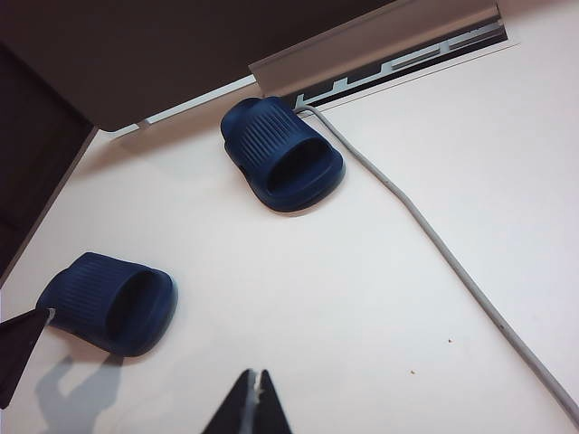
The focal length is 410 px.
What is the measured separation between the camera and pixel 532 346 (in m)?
0.293

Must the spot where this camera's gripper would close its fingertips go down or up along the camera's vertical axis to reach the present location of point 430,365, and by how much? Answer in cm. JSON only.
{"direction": "down", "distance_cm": 7.9}

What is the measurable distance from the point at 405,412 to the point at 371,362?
47 millimetres

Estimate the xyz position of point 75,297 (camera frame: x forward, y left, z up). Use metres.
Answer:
(0.495, 0.262, -0.098)

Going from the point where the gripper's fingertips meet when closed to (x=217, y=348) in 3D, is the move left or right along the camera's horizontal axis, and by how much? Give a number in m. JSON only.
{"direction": "left", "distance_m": 0.072}

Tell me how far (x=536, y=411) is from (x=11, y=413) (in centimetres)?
60.6

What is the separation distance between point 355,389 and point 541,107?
1.079ft

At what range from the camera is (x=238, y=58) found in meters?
0.728

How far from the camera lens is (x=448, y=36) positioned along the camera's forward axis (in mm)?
565

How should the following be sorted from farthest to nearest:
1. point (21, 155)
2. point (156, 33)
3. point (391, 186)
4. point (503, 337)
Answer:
point (21, 155) → point (156, 33) → point (391, 186) → point (503, 337)

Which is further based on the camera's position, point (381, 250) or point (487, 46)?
point (487, 46)

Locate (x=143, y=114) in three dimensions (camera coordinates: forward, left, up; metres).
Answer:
(0.856, 0.314, 0.210)

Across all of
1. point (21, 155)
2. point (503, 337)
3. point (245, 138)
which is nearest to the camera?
point (503, 337)

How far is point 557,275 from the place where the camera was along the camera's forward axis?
313mm

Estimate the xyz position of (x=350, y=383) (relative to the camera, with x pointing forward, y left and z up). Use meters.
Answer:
(0.340, -0.046, -0.139)

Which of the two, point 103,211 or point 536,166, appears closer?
point 536,166

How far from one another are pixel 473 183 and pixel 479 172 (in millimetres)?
14

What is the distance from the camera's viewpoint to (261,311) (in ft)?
1.418

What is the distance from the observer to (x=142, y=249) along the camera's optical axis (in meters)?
0.615

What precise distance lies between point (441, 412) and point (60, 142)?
372.9 cm

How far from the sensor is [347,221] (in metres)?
0.450

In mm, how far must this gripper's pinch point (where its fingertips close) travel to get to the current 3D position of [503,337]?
272

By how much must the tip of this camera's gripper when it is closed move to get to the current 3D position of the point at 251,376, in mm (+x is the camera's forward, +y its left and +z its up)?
(295, 32, -115)

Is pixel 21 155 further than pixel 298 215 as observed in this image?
Yes

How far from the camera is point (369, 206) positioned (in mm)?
447

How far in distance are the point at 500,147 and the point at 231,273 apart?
1.054 feet

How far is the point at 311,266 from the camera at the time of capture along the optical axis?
436 millimetres
